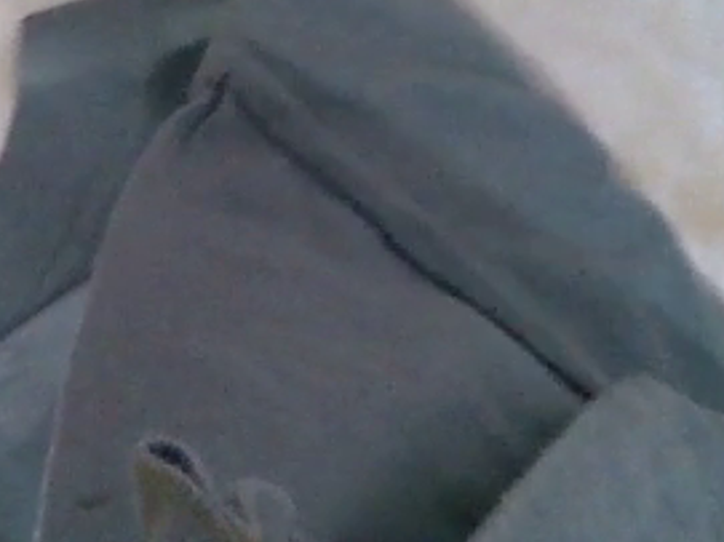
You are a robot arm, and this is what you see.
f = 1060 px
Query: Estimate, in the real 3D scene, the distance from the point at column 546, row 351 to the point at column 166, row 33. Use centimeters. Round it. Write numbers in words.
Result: Thirteen centimetres
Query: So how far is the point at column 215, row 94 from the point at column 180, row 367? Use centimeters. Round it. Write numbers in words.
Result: Seven centimetres
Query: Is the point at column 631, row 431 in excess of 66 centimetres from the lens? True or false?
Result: False
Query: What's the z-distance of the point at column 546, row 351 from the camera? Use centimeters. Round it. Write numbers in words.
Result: Thirty centimetres
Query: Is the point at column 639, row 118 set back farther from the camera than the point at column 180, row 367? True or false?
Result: True
